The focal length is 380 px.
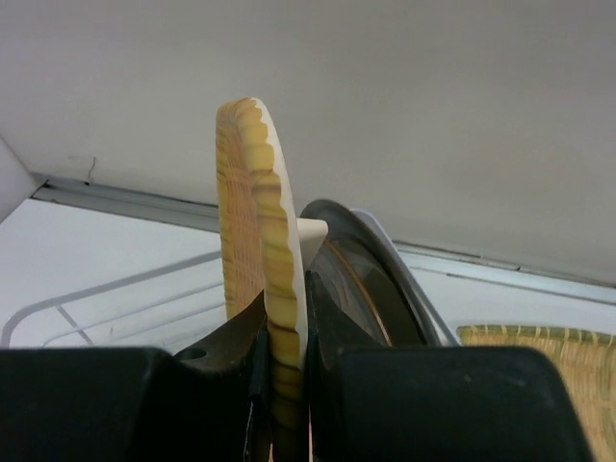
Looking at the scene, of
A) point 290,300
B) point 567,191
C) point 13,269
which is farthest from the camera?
point 13,269

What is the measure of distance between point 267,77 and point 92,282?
0.994 feet

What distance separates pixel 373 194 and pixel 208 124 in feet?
0.655

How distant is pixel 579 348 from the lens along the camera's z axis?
34.9cm

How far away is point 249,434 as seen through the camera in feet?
0.215

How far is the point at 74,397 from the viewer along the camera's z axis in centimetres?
3.3

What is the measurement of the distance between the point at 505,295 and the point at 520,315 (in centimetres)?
2.7

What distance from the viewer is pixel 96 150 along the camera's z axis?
48.1cm

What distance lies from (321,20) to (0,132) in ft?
1.502

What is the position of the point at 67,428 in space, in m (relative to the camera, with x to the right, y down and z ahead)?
(-0.020, 0.016, 0.031)

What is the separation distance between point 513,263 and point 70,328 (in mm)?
510

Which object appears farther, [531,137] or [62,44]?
[62,44]

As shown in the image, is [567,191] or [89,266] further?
[89,266]

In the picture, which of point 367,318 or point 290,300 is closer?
point 290,300

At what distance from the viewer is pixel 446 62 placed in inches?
12.25

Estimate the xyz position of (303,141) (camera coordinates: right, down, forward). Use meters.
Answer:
(-0.006, -0.097, 0.403)

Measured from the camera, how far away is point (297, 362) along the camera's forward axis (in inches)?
3.48

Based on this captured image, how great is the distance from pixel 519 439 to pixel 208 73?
0.395 metres

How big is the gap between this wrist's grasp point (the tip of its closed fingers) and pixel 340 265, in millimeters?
48

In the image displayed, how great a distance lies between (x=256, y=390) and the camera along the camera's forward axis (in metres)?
0.061

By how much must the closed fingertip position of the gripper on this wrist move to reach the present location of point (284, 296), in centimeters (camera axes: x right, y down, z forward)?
(-0.1, -0.4, -5.8)

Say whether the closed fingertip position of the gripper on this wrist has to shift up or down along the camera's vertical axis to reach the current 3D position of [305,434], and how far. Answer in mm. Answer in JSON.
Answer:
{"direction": "down", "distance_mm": 27}

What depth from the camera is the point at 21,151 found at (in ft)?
1.685

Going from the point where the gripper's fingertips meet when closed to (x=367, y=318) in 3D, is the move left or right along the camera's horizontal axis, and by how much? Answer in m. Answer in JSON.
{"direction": "right", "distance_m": 0.031}

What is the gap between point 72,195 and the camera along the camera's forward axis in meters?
0.529

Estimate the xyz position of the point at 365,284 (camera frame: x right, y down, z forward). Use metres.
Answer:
(0.026, 0.024, 0.181)

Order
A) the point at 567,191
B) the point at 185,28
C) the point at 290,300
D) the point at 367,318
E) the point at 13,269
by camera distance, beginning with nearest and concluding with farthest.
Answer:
1. the point at 290,300
2. the point at 367,318
3. the point at 185,28
4. the point at 567,191
5. the point at 13,269
